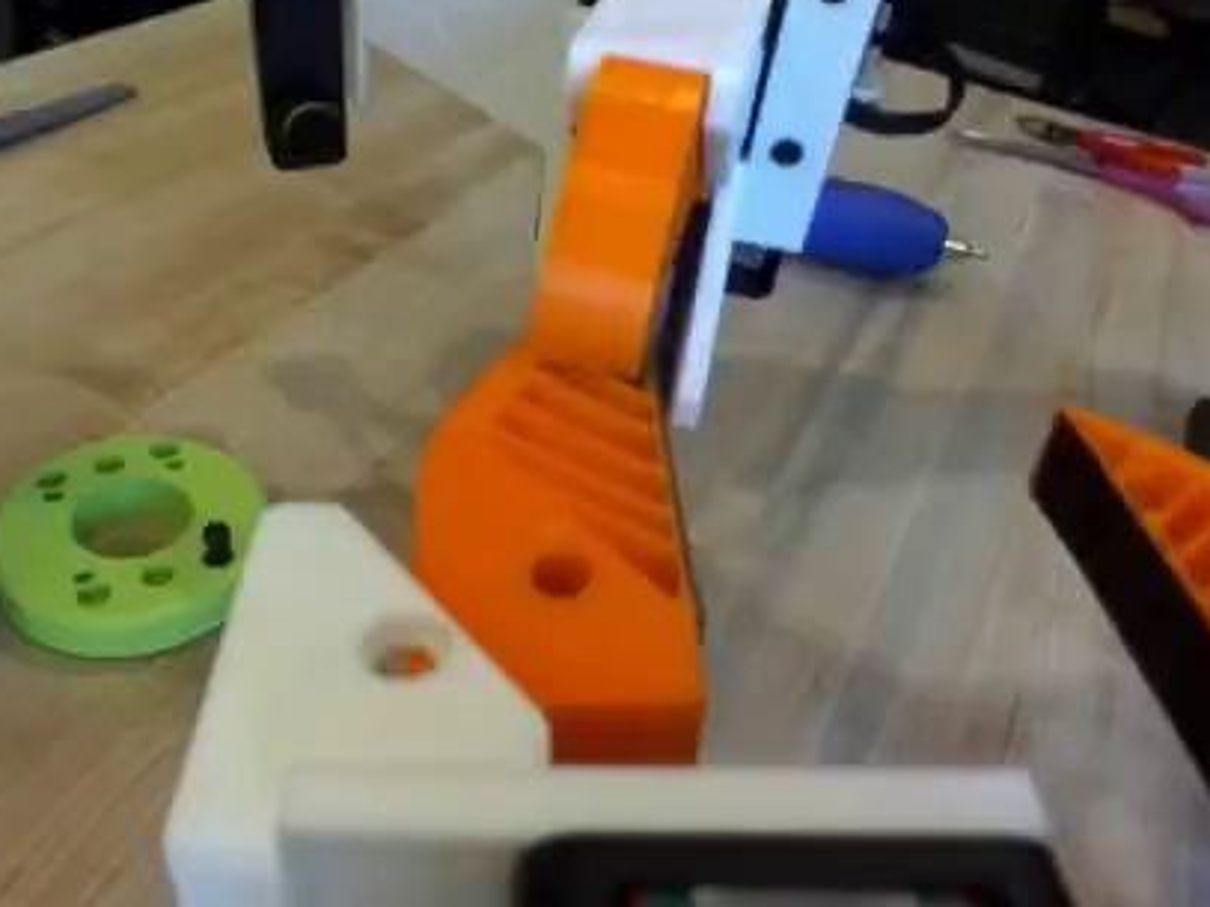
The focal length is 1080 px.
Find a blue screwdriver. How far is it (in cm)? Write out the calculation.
Location: (881, 236)
Edges: (887, 278), (907, 197)
Size in the image = sqrt((907 - 887)^2 + (278 - 197)^2) = 83 px
True size ≈ 4.4 cm
Depth = focal length * true size / size in the image = 1080 * 4.4 / 83 = 57.3 cm
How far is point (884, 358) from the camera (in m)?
0.53
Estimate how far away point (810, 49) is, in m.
0.24
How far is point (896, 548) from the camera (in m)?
0.42
